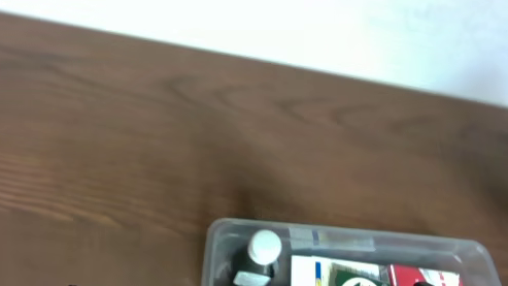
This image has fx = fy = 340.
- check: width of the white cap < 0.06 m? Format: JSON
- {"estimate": true}
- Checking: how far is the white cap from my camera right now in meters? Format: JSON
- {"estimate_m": 0.32}
